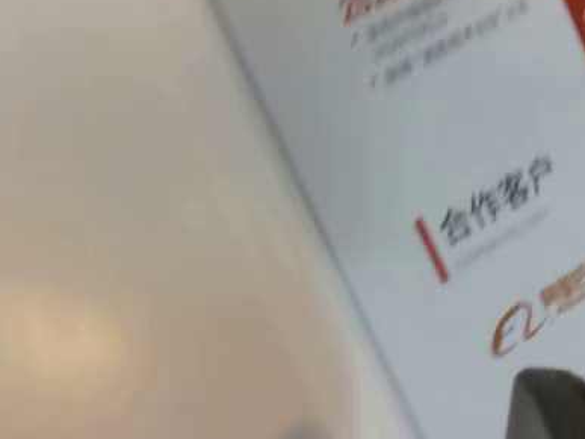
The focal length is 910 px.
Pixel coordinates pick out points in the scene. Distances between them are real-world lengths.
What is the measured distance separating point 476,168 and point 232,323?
0.057 meters

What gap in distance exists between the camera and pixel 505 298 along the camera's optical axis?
176mm

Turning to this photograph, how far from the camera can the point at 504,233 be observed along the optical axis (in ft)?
0.584

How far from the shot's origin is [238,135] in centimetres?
16.2

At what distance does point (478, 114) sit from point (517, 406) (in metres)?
0.079

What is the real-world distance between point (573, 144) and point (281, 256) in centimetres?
6.6

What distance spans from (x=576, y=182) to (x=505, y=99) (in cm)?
2.3

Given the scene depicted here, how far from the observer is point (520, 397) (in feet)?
0.366

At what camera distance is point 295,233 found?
16.5cm

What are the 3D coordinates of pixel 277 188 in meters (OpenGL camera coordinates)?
(-0.003, 0.006, -0.164)

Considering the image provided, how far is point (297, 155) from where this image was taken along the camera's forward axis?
16.5 cm

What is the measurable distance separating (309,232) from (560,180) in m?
0.054

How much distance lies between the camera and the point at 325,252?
0.166 m

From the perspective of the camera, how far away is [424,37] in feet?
0.575

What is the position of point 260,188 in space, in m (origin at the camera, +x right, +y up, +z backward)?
(-0.006, 0.006, -0.163)

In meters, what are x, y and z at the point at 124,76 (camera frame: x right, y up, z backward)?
(-0.028, 0.024, -0.150)

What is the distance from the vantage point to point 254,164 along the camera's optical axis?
0.534 ft

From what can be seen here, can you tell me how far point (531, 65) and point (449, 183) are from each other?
0.104ft
